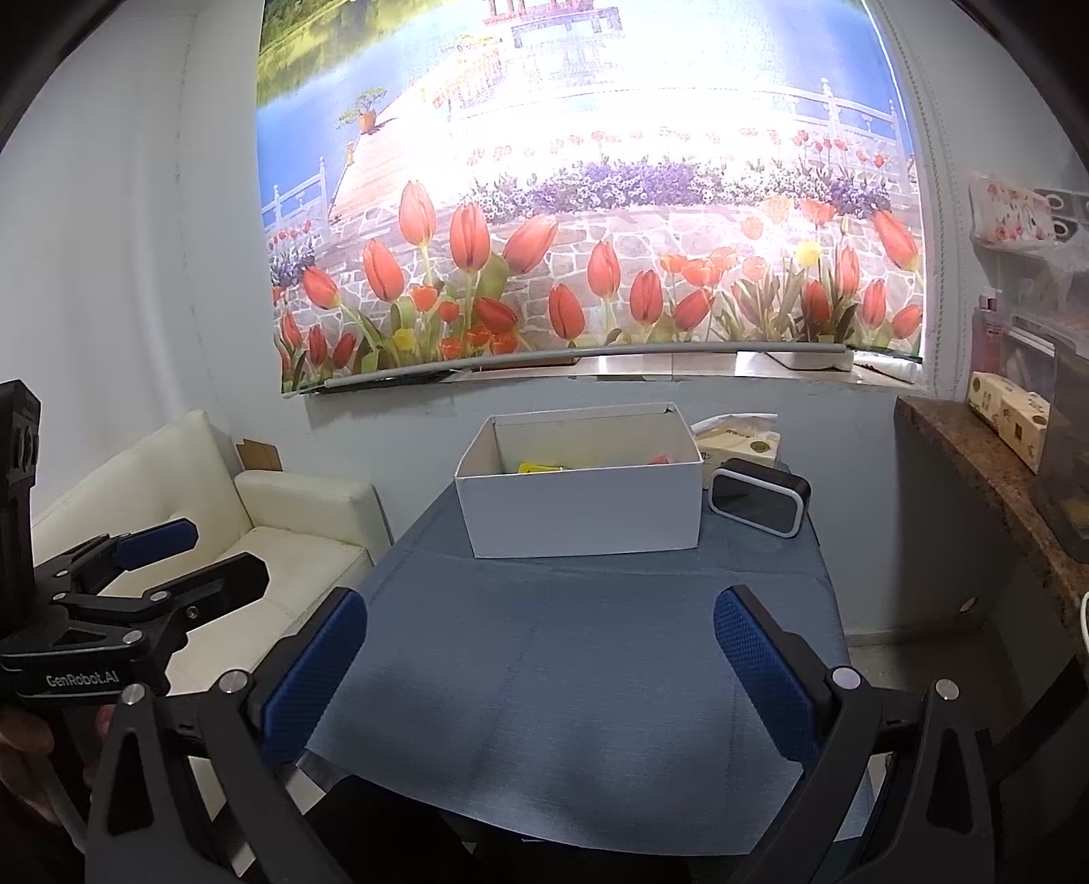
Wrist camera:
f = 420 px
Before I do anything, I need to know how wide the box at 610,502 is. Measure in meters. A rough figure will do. 0.28 m
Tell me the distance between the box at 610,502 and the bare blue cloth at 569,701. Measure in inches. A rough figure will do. 9 in
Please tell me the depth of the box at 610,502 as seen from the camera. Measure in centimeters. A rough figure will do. 47 cm
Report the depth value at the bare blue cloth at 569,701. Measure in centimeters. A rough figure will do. 33 cm
